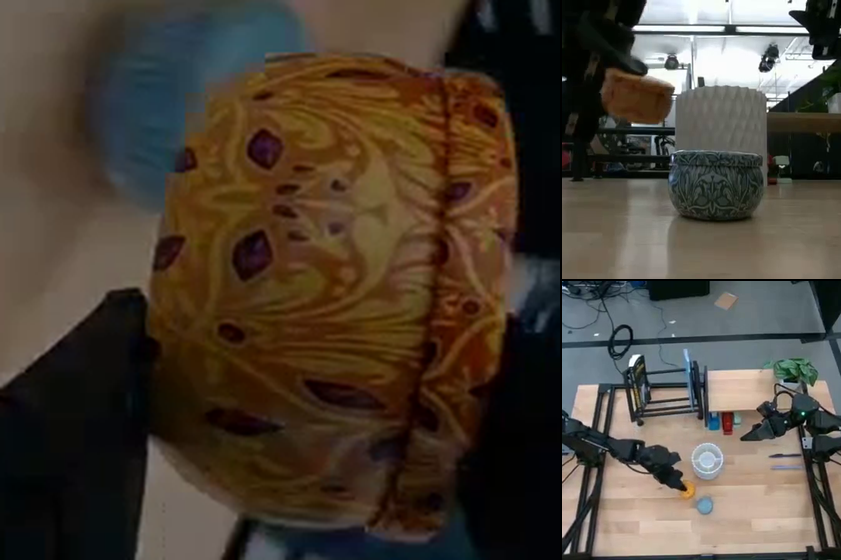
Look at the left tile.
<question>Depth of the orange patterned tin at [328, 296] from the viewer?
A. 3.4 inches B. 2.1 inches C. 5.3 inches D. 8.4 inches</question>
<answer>A</answer>
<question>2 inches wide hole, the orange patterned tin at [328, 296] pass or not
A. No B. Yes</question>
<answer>B</answer>
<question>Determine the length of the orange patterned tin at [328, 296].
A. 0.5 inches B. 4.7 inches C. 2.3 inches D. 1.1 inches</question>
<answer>C</answer>
